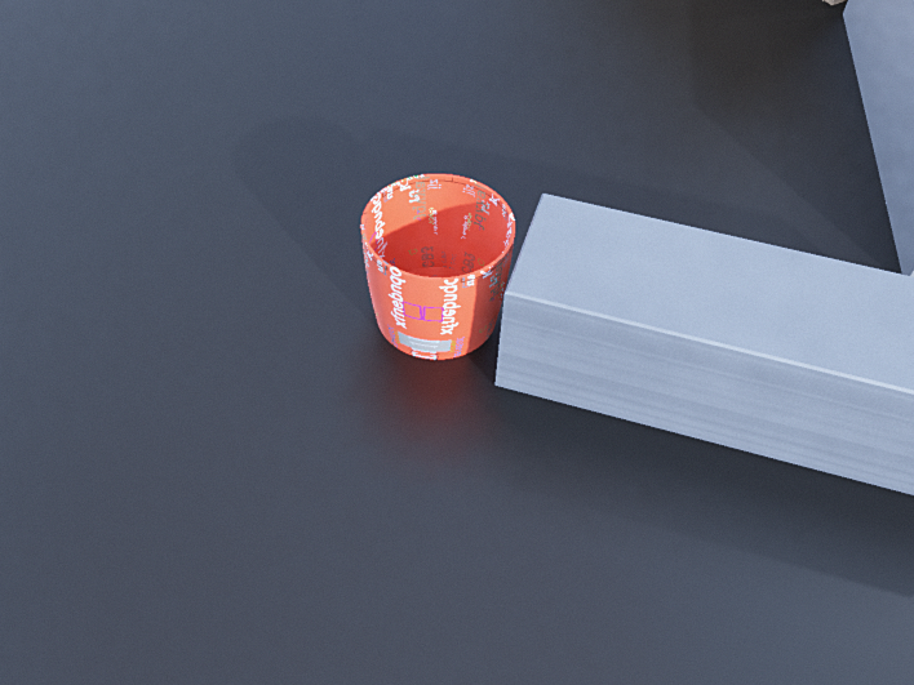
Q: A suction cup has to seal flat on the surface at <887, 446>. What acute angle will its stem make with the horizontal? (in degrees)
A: 0
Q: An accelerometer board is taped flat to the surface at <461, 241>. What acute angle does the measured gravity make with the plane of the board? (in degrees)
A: 6
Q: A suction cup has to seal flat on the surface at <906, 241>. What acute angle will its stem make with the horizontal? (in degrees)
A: 0
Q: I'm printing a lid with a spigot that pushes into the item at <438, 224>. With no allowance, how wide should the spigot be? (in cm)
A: 4.9
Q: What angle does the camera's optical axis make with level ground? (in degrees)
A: 50
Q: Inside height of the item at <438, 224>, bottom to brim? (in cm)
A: 4.2
